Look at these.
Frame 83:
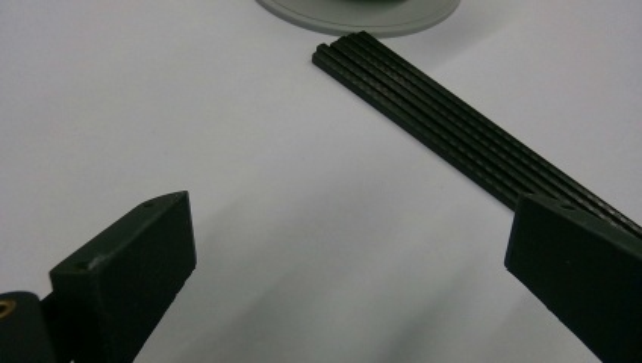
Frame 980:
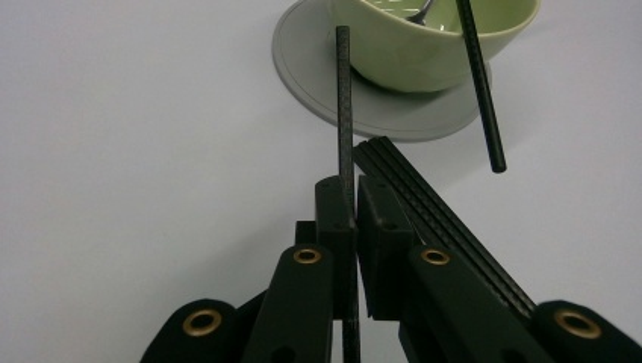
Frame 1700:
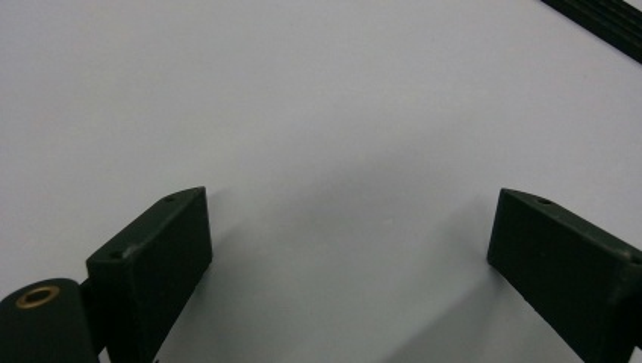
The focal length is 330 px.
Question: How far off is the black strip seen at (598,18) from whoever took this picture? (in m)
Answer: 0.144

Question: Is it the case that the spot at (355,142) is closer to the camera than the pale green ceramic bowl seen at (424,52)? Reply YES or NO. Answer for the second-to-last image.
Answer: NO

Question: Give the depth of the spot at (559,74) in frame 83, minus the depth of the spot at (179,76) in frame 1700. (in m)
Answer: 0.057

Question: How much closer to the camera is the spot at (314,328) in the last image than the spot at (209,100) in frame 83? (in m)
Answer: 0.070

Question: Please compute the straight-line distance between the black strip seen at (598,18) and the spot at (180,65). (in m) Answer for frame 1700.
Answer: 0.183

